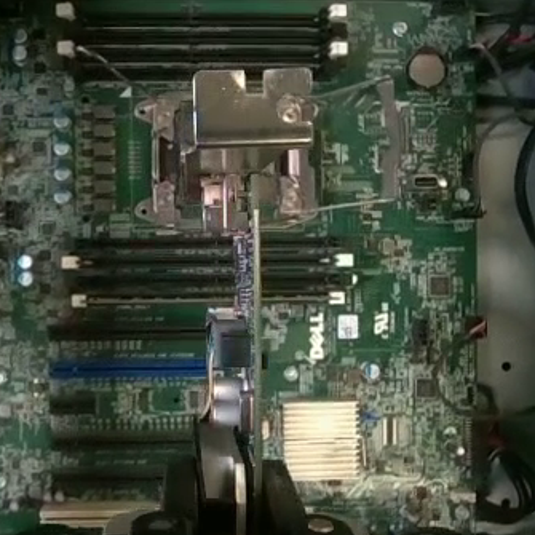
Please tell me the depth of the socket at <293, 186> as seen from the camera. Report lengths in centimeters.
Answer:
34.5 centimeters
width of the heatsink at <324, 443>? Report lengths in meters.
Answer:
0.042 meters
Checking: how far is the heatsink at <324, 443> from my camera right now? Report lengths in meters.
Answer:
0.349 meters
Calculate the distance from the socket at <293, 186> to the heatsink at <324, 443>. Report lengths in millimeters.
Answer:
144 millimeters
